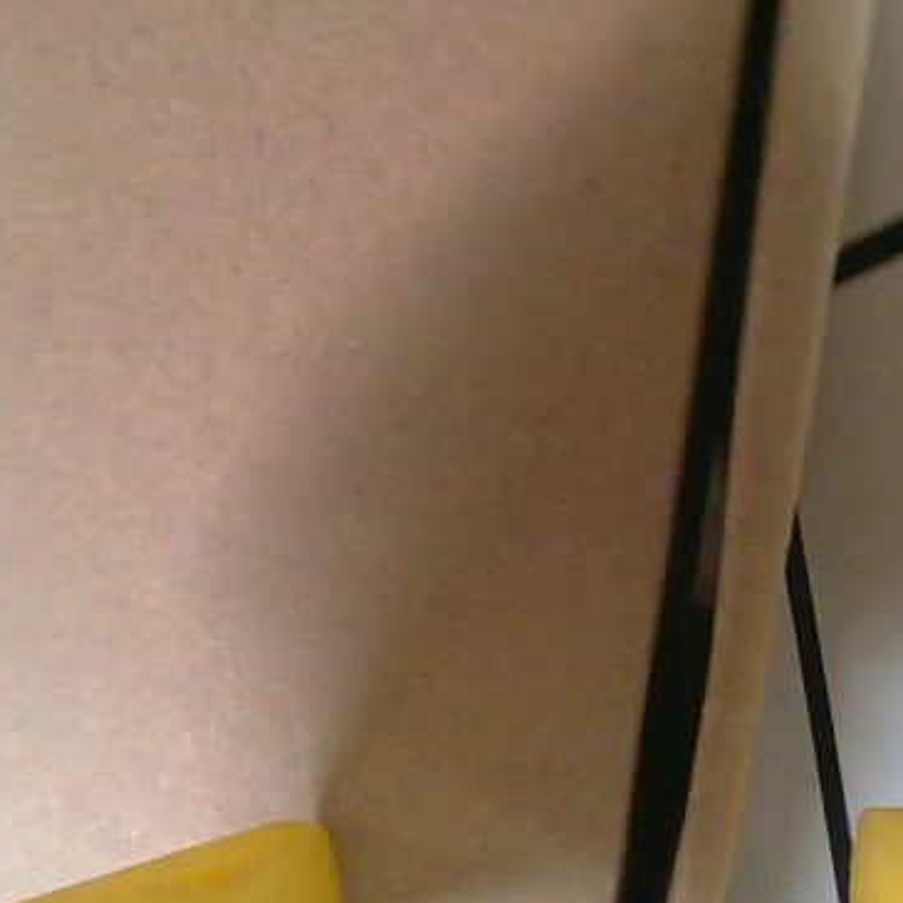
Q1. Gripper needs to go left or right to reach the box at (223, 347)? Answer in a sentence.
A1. With the gripper as reference, the box at (223, 347) sits to the left.

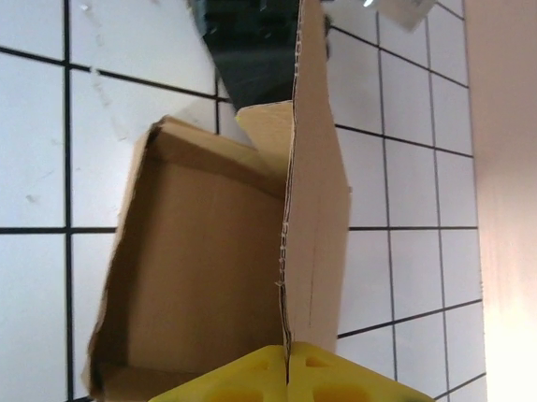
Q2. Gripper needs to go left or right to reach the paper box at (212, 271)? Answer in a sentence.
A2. With the gripper as reference, the paper box at (212, 271) sits to the left.

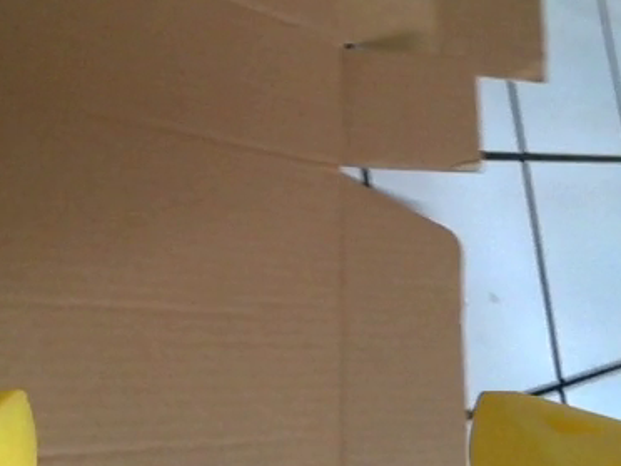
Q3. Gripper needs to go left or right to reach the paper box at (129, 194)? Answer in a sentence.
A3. With the gripper as reference, the paper box at (129, 194) sits to the left.

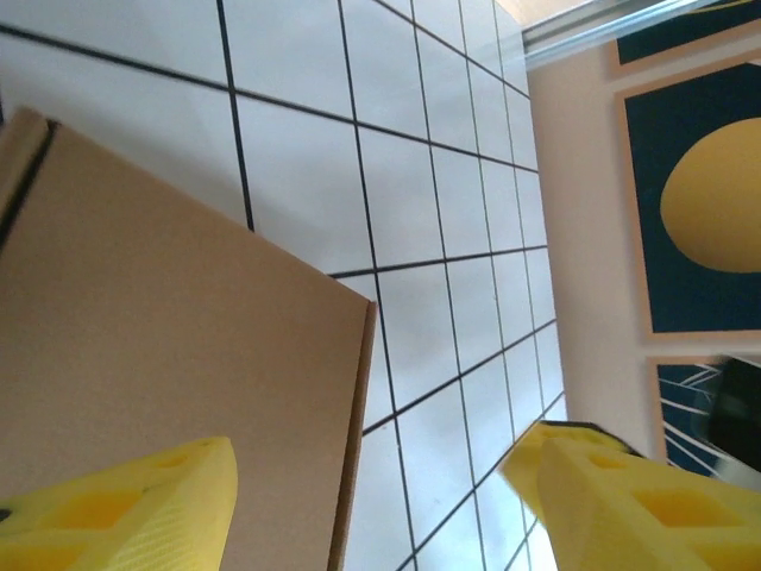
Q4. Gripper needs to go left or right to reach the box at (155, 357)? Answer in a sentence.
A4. With the gripper as reference, the box at (155, 357) sits to the left.

